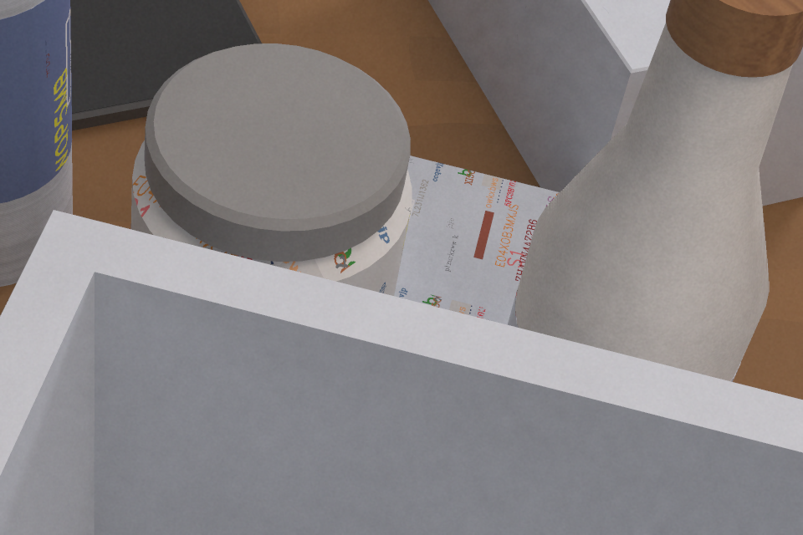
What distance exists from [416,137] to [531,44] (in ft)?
0.190

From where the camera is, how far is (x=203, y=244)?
428mm

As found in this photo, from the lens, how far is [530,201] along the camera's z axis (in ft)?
1.961

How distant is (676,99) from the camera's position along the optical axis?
38.0 cm

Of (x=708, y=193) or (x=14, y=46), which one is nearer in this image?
(x=708, y=193)

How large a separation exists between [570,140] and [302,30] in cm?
13.0

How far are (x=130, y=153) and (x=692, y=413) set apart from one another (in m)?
0.366

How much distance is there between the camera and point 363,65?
0.676 meters

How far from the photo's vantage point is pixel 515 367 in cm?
30.1

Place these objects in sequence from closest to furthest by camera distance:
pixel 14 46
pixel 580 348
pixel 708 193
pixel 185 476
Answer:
1. pixel 580 348
2. pixel 185 476
3. pixel 708 193
4. pixel 14 46

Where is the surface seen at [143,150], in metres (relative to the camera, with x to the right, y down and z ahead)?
(-0.066, -0.030, 0.450)

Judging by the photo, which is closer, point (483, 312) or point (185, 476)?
point (185, 476)

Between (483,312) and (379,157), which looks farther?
(483,312)

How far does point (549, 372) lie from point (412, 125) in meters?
0.363

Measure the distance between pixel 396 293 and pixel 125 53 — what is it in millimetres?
160

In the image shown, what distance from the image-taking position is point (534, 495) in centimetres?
32.2

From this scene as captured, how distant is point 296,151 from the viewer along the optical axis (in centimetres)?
43.1

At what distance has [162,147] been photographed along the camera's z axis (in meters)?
0.426

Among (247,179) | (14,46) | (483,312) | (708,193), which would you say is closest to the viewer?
(708,193)

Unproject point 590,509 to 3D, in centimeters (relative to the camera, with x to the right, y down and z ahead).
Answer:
(3.5, 4.4, 32.2)

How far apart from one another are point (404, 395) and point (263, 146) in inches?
5.37

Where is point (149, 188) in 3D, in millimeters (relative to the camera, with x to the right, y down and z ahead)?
(-63, -20, 439)

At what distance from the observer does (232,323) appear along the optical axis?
12.01 inches
